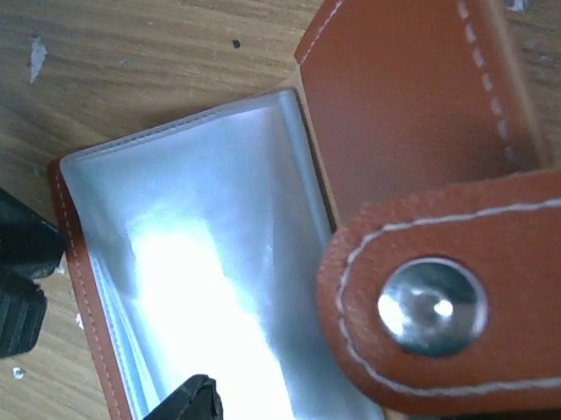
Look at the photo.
The range from the camera to the spot at pixel <73, 228> is 14cm.
From the lens, the spot at pixel <275, 178> is about 12cm away.
The spot at pixel <555, 375> has a depth from the camera of 4cm.
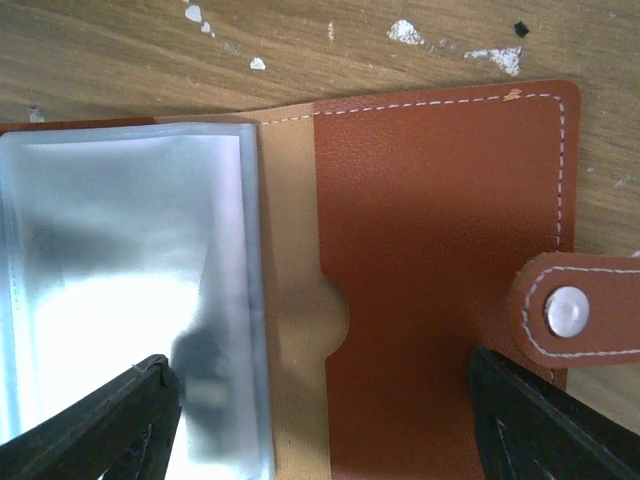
The range from the camera to the spot at pixel <186, 238> is 10cm.
From the lens, the spot at pixel <619, 172> is about 9cm away.
The spot at pixel <120, 250> has a depth from the camera of 10cm.
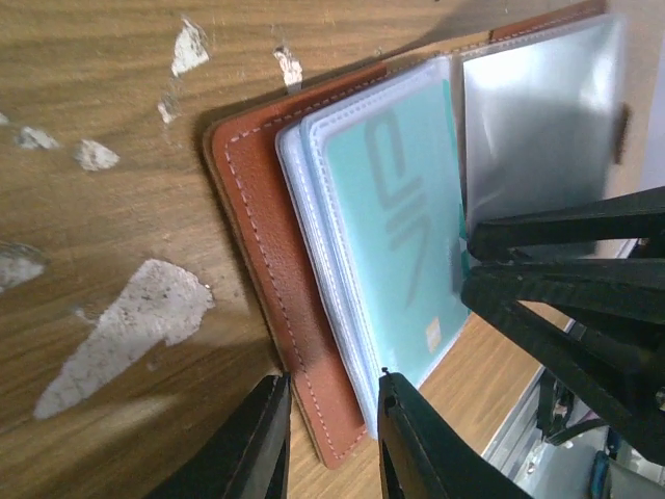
The range from the camera to the spot at pixel <142, 189> is 7cm.
From the lens, the spot at pixel <436, 54> is about 13cm away.
The spot at pixel <22, 420> has a depth from the camera of 6cm.
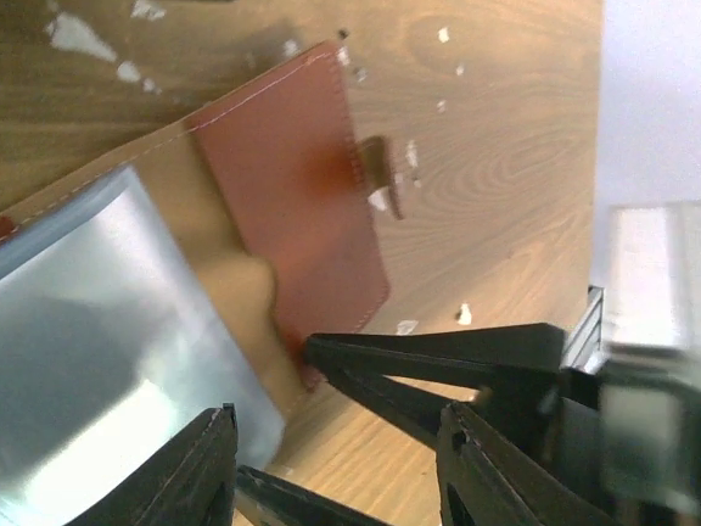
The range from the camera to the spot at pixel <577, 487> is 11cm.
From the lens, the spot at pixel <673, 78> is about 50cm away.
The spot at pixel <453, 280> has a depth from the camera of 26cm.
